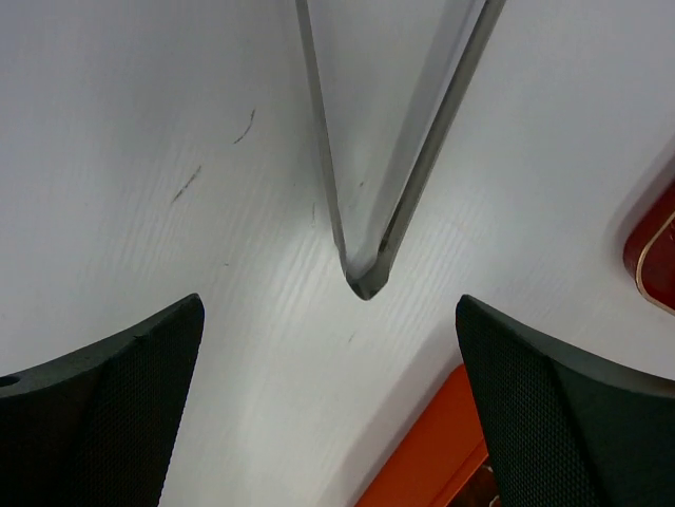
<question>What's the camera depth reading for point (16, 47)? Answer in m. Return JSON.</question>
<answer>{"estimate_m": 0.176}</answer>
<question>Give the depth of point (148, 147) relative to the camera. Answer in m. Return JSON.</question>
<answer>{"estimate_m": 0.197}</answer>
<question>I want to know how far point (344, 208) is from the camera. Answer in m. Return JSON.</question>
<answer>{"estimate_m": 0.218}</answer>
<question>distance point (16, 47) and point (284, 204)
Answer in m. Return JSON.</question>
<answer>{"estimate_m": 0.133}</answer>
<question>Camera-to-point (89, 376) range? Answer in m. Return JSON.</question>
<answer>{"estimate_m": 0.080}</answer>
<question>Along the viewing direction, how far away is point (284, 204)? Answer in m. Return JSON.</question>
<answer>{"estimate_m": 0.214}</answer>
<question>Is point (220, 135) farther from the camera than point (7, 358), or is it the other way around? Return JSON.</question>
<answer>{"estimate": "point (7, 358)"}</answer>
